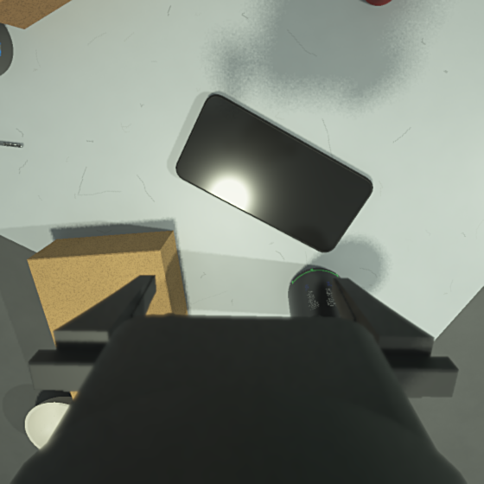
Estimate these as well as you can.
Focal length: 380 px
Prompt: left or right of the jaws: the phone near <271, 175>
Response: Right

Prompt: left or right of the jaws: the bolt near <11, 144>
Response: Left

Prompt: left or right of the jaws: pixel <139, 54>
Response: Left

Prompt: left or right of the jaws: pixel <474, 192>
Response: Right

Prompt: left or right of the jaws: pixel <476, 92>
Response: Right

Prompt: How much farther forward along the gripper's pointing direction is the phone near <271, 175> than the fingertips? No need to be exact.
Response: Roughly 17cm

